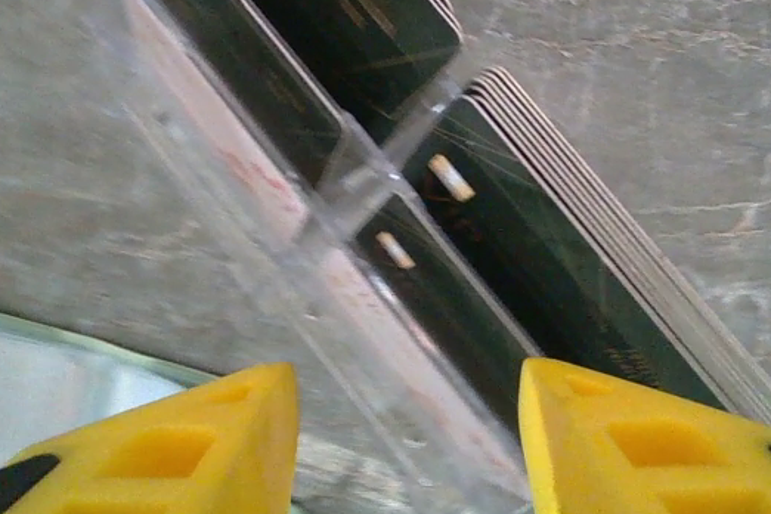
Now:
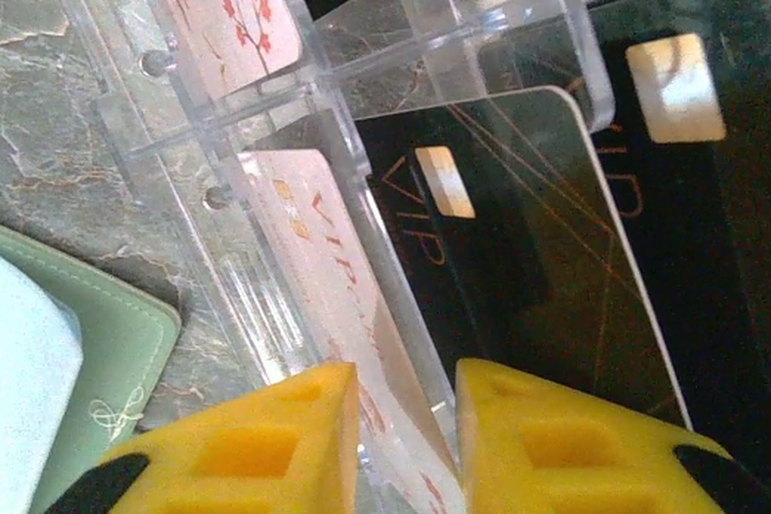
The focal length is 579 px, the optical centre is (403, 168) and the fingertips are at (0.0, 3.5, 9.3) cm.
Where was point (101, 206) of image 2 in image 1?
[227, 338]
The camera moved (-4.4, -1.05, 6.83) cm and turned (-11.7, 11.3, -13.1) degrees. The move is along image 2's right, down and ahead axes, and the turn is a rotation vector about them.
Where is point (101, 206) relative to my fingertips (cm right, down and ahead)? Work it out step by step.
In image 1: (227, 338)
Lens distortion: small
Corrected for the turn = (227, 338) rotated by (11.7, -11.3, 13.1) degrees = (78, 166)
Parallax in y = 166 − 206 = -40 px
Pixels from centre = 166 − 168 = -2 px
Depth = (focal length × move down − pixels from centre × move ahead) ÷ parallax = (579 × (-1.05) − (-2) × 6.83) ÷ (-40) = (-607.95 − (-13.66)) ÷ (-40) = -594.29 ÷ (-40) = 14.9 cm
Right of the camera = (x − centre x) × depth ÷ focal length = (101 − 403) × 14.9 ÷ 579 = -7.8 cm
Down from the camera = (y − centre y) × depth ÷ focal length = (206 − 168) × 14.9 ÷ 579 = 1.0 cm
From the fingertips = (right, down, depth) − fingertips = (-7.8, 1.0, 14.9) − (0.0, 3.5, 9.3) = (-7.8, -2.5, 5.6) cm
Would closing now pinch that exact spot? no
